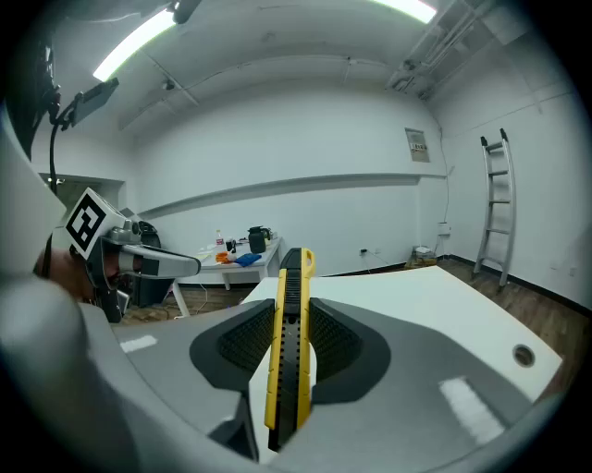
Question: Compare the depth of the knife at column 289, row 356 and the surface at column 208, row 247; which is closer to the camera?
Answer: knife at column 289, row 356

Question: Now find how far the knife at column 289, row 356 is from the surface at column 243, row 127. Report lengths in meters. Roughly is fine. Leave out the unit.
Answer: 2.3

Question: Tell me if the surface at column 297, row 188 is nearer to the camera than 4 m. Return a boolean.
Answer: true

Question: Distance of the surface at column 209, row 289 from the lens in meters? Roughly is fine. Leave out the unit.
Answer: 2.0

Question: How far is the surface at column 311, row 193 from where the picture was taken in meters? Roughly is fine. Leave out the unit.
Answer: 1.8

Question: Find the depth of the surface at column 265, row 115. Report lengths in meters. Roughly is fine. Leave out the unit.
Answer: 1.5

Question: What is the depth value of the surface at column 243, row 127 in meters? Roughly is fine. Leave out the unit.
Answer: 1.6

